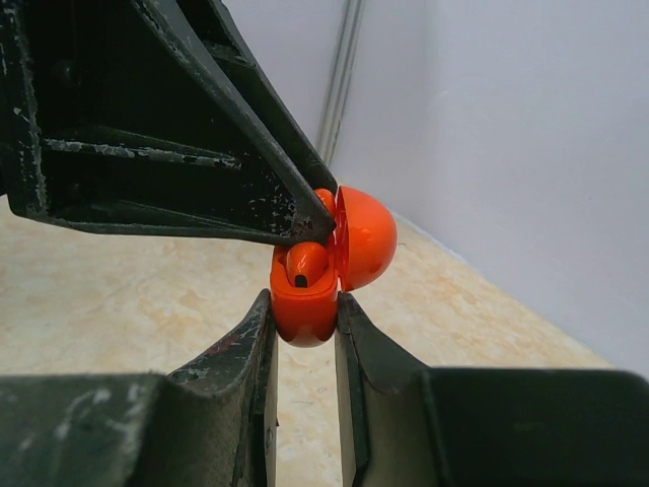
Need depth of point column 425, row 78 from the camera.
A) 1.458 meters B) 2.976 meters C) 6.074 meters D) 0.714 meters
D)

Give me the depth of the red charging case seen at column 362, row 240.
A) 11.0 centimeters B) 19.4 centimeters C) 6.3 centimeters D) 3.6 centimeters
A)

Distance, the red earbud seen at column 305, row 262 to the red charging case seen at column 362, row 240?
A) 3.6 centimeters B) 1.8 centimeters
B)

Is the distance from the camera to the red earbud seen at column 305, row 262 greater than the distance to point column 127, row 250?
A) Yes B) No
B)

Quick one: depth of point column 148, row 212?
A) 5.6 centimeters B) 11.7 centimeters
B)

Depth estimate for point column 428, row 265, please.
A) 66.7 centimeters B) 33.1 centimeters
A)

